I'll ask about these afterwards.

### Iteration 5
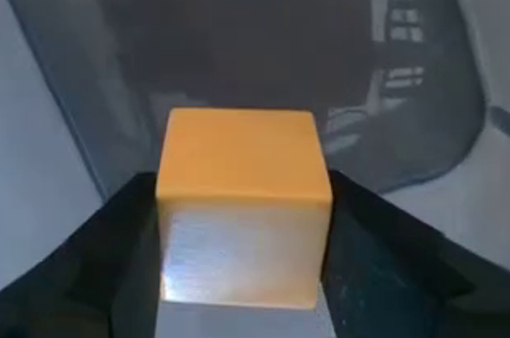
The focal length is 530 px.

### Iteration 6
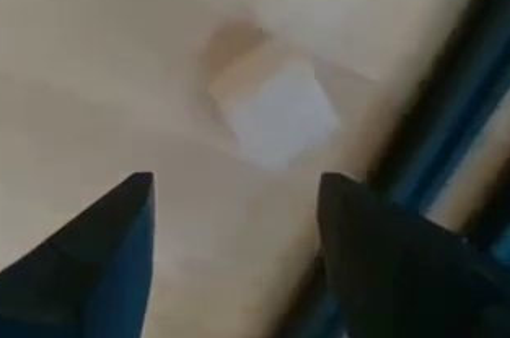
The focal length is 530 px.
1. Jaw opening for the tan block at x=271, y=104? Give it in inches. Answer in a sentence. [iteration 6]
Side to side, the width of the tan block at x=271, y=104 is about 1.2 in.
